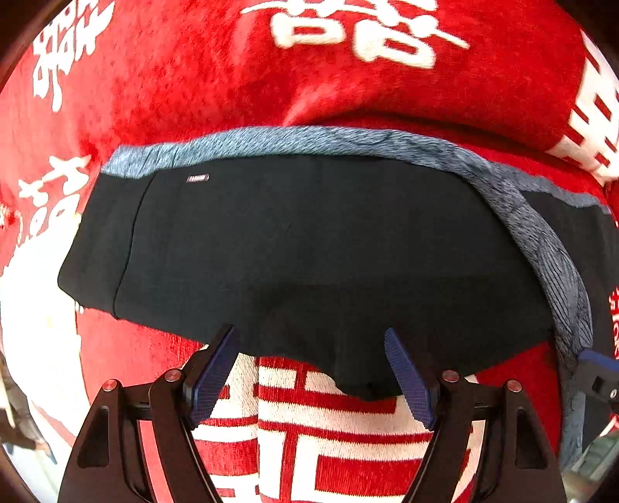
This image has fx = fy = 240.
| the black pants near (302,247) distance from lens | 7 inches |
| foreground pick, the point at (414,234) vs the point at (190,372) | The point at (190,372) |
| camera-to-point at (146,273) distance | 7 inches |
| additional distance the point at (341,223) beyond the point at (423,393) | 4 inches |
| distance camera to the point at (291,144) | 7 inches |
